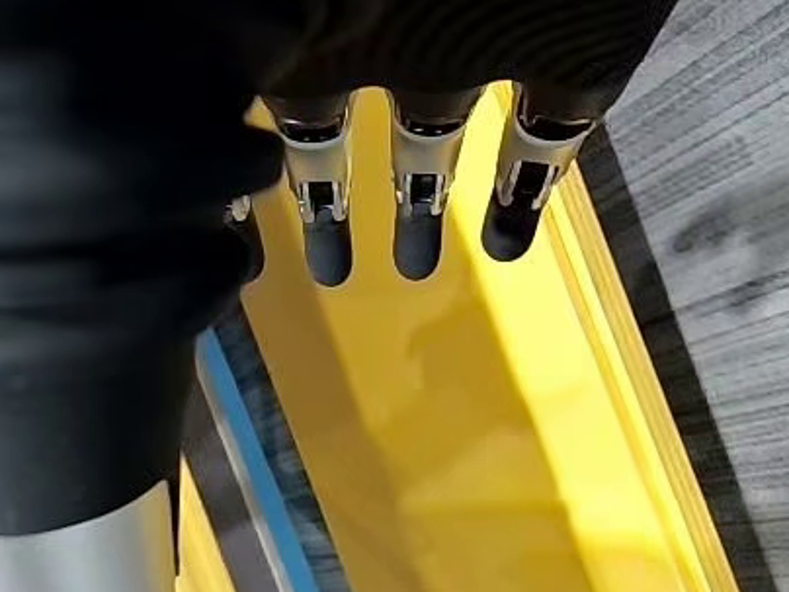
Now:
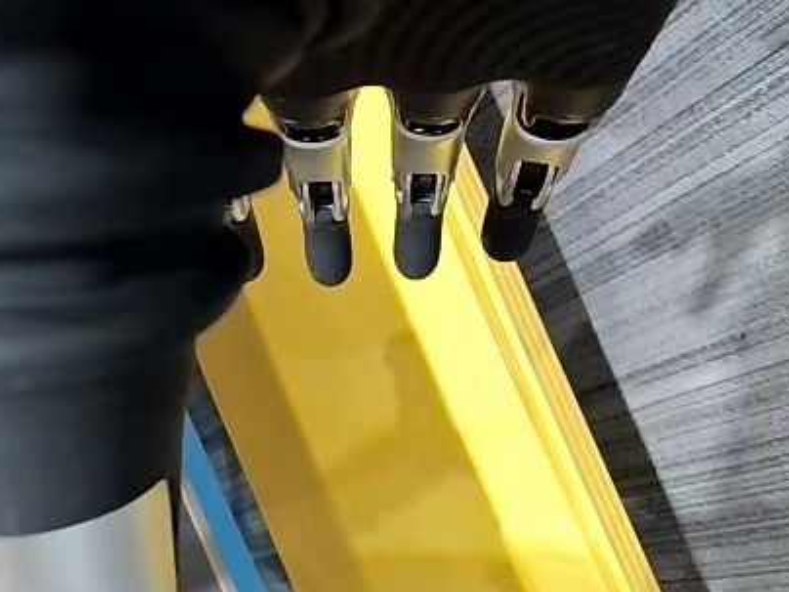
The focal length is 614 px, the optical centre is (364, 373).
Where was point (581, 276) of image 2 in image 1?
[642, 200]
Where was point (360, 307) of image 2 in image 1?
hidden
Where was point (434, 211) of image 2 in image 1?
on the gripper
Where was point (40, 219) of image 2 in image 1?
on the gripper
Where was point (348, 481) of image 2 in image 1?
[387, 406]
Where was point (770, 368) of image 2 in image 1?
out of view
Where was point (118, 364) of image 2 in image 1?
on the gripper
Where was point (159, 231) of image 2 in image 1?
on the gripper
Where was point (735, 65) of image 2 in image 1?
out of view
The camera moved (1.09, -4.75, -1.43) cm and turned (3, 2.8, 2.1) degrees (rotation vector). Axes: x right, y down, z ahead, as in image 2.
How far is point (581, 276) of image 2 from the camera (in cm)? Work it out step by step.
Match in image 1: (642, 200)
Lens distortion: small
Without the rotation = (642, 200) rotated by (-3, -2.8, -2.1) degrees = (597, 228)
Parallax in y = 228 - 276 = -48 px
Pixels from centre = 228 - 373 = -145 px
Depth = (focal length * move down - pixels from centre * move ahead) / parallax = (614 * (-4.75) - (-145) * (-1.43)) / (-48) = (-2916.5 - 207.35) / (-48) = -3123.85 / (-48) = 65.1 cm
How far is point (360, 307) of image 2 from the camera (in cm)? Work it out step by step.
Match in image 1: hidden, so can't triangulate
Depth by eye ~ 57.0 cm
